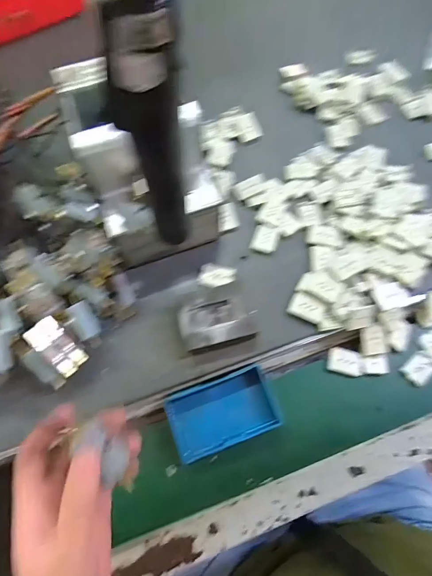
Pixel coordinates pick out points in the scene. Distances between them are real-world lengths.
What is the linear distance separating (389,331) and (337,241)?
12.5 centimetres

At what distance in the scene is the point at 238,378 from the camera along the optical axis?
400 millimetres

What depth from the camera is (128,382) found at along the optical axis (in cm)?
39.3

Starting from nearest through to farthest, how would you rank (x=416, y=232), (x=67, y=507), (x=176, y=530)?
(x=67, y=507), (x=176, y=530), (x=416, y=232)

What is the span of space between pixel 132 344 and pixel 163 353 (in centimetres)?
3.8

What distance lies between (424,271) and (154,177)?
0.338m

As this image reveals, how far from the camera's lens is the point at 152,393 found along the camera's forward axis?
394mm

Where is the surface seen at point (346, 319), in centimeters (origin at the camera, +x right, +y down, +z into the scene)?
(15.0, 3.6, 39.7)

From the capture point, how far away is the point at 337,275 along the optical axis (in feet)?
1.335

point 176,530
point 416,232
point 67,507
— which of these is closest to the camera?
point 67,507

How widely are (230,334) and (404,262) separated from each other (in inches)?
8.66

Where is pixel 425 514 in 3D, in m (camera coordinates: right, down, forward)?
(0.281, 0.304, 0.464)

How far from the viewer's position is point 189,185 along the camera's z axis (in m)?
0.390

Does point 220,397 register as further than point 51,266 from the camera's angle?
Yes

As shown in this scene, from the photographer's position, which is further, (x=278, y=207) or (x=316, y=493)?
(x=278, y=207)

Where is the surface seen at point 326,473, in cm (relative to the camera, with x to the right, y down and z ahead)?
(12.0, 20.1, 37.6)

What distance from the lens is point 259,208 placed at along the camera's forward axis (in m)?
0.453

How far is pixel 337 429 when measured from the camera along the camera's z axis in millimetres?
424

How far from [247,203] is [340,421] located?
300 mm

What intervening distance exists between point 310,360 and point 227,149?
31.0 centimetres

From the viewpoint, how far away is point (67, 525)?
0.211 meters

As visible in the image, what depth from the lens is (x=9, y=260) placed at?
0.365 meters

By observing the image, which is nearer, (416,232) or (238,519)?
(238,519)
